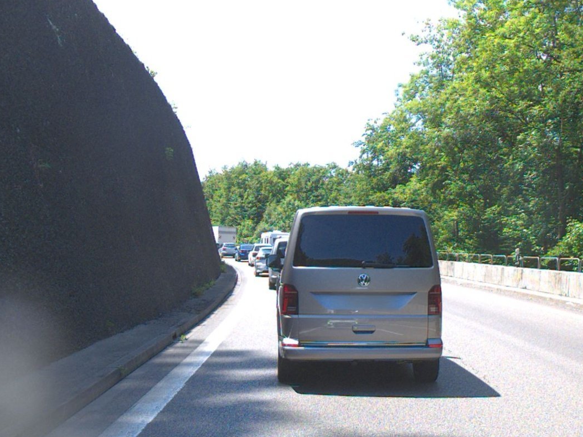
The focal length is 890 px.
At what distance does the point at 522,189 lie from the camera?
47798 millimetres

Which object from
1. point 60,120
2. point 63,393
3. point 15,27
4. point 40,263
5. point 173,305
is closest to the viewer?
point 63,393

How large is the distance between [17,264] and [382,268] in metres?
4.19

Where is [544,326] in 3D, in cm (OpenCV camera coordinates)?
(511, 208, 1775)

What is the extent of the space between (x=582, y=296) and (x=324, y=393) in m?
17.8

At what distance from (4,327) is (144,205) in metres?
10.8

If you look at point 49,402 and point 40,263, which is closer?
point 49,402

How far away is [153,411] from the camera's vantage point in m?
8.54

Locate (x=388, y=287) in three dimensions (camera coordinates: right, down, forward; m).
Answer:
(1.02, 0.69, 9.33)

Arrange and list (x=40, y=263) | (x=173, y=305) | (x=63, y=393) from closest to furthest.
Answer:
(x=63, y=393) < (x=40, y=263) < (x=173, y=305)

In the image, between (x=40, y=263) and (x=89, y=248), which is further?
(x=89, y=248)

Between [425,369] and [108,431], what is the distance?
12.2ft

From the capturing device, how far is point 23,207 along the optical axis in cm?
1115

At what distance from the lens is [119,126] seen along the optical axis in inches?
776

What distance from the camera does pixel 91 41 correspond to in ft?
62.3

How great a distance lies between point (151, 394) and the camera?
9464 mm

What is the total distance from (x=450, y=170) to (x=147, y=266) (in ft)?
147

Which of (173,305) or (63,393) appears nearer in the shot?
(63,393)

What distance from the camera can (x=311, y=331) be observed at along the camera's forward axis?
9295 mm

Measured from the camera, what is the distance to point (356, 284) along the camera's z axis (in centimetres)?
933

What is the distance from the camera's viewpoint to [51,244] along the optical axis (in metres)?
11.9

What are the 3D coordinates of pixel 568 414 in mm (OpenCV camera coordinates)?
(2600, 1750, 8206)

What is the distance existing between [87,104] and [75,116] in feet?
4.05
